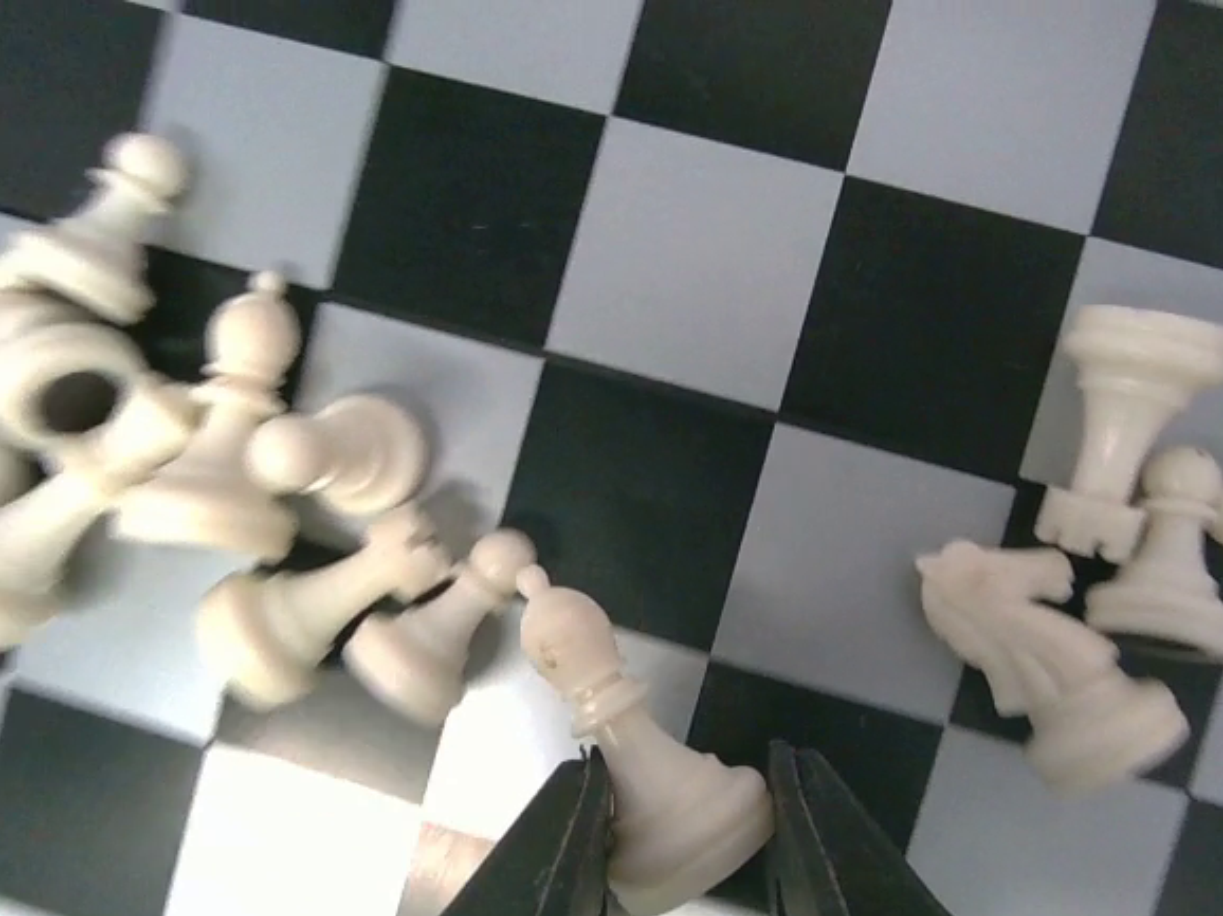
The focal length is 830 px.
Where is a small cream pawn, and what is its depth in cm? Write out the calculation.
Position in the image: (407, 656)
Opposite edges: (383, 701), (497, 531)
Size in pixels = √((497 - 383)² + (701 - 531)²) = 205 px
Physical size ≈ 2.4 cm
Depth = focal length · physical size / size in pixels = 830 · 2.4 / 205 = 9.7 cm
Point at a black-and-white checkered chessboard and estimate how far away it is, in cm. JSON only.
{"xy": [718, 273], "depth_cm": 10.7}
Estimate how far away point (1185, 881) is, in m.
0.104
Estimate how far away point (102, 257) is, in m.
0.103
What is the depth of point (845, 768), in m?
0.107
